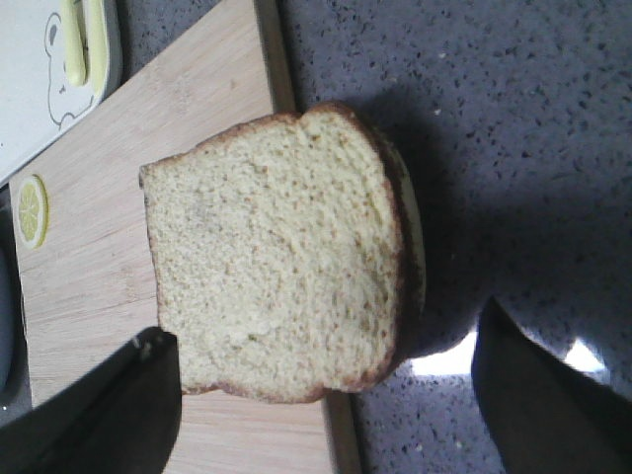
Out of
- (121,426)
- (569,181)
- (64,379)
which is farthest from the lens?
(64,379)

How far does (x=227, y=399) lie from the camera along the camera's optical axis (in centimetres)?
23.9

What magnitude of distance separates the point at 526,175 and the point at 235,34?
0.147 meters

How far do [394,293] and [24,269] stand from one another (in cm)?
36.6

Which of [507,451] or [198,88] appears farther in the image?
[198,88]

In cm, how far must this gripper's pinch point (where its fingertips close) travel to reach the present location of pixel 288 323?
7.0

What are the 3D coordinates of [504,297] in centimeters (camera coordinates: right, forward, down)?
(6.5, 16.6, 2.5)

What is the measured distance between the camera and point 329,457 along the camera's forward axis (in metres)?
0.197

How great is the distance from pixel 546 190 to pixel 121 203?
24.2 cm

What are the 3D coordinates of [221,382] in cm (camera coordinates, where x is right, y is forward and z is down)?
(-3.9, 21.1, 6.8)

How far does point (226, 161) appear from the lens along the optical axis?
0.207m

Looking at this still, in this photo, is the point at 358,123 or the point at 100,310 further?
the point at 100,310

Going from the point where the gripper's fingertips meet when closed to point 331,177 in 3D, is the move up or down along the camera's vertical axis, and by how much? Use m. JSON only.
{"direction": "up", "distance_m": 0.049}

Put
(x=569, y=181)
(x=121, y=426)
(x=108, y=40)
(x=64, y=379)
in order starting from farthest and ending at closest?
(x=64, y=379) > (x=108, y=40) > (x=569, y=181) > (x=121, y=426)

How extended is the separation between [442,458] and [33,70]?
44.1 centimetres

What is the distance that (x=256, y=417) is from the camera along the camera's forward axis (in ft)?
0.740

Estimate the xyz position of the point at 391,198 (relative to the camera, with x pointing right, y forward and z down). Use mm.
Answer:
(26, 159, -9)

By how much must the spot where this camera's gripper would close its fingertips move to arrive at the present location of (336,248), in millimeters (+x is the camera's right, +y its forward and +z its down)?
(5, 55, -24)

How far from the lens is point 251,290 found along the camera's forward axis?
19.8cm

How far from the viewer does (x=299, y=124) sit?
0.180 meters

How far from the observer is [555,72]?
0.512 feet

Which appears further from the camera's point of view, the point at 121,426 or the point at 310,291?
the point at 310,291

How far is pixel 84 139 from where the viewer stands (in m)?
0.335

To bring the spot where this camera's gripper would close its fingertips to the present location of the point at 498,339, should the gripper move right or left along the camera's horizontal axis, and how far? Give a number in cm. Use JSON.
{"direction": "right", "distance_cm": 3.5}

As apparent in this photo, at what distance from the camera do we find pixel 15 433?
0.073 m

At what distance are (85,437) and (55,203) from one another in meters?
0.335

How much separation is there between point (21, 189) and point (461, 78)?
0.369 meters
